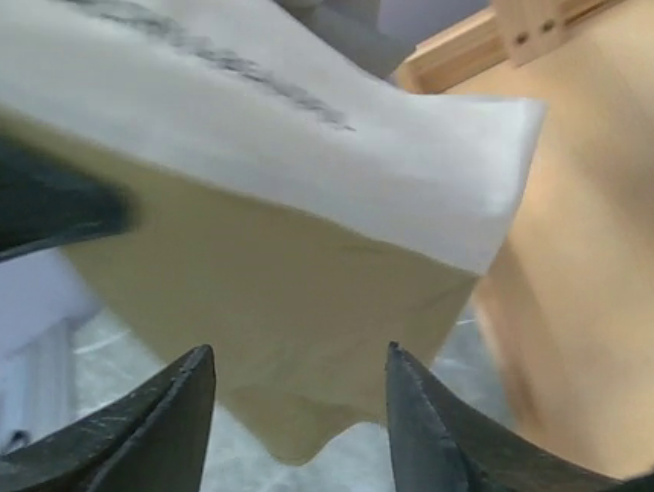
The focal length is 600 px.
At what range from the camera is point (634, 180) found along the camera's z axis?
1.373 feet

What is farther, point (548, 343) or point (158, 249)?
point (548, 343)

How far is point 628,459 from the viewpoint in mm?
318

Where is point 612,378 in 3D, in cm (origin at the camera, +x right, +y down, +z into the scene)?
(16.8, 7.8, 34.8)

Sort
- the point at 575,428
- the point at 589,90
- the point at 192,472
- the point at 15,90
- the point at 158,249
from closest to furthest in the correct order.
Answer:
1. the point at 192,472
2. the point at 15,90
3. the point at 158,249
4. the point at 575,428
5. the point at 589,90

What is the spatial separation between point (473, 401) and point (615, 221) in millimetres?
155

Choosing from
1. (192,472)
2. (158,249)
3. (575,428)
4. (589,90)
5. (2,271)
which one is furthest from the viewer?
(2,271)

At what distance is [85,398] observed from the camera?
1.902 ft

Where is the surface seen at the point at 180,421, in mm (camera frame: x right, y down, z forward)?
(-27, 33, 109)

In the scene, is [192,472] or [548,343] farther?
[548,343]

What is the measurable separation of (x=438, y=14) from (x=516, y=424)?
0.391 m

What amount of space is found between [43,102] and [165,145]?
0.110 feet

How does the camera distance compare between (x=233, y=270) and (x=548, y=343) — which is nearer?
(x=233, y=270)

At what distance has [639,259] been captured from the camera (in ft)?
1.255

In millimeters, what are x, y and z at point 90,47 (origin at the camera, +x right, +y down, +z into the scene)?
(-63, -52, 160)

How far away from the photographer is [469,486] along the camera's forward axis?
6.9 cm

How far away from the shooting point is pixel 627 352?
1.158 feet

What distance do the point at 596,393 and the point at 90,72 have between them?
31.8 centimetres

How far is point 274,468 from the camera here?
42.9 centimetres

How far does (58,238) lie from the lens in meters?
0.180

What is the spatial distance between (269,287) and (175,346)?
0.133 ft

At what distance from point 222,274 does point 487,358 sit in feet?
0.837

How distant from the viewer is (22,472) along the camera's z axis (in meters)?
0.070
